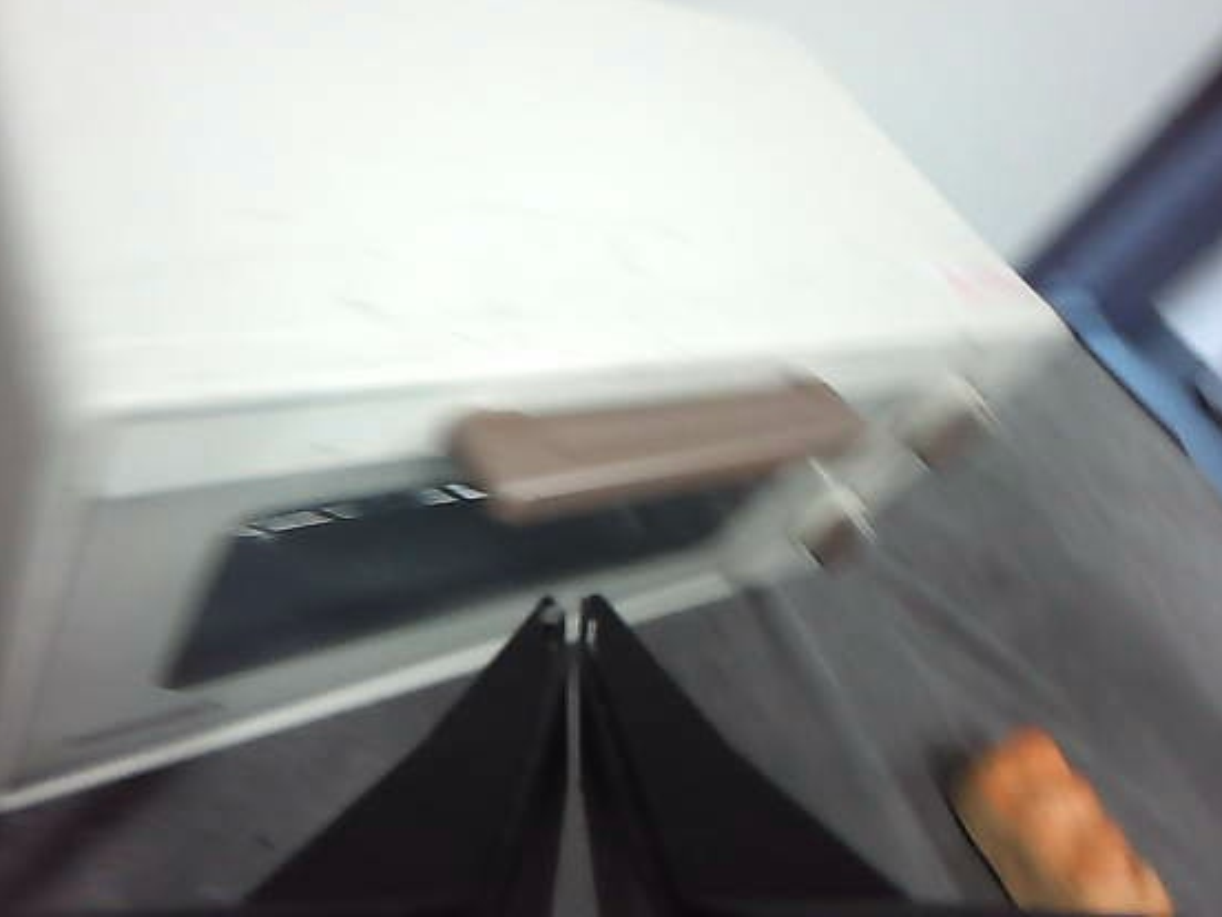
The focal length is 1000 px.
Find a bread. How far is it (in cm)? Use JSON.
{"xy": [1050, 820], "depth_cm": 44.9}
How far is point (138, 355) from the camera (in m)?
0.180
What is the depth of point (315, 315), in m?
0.207
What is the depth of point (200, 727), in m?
0.308
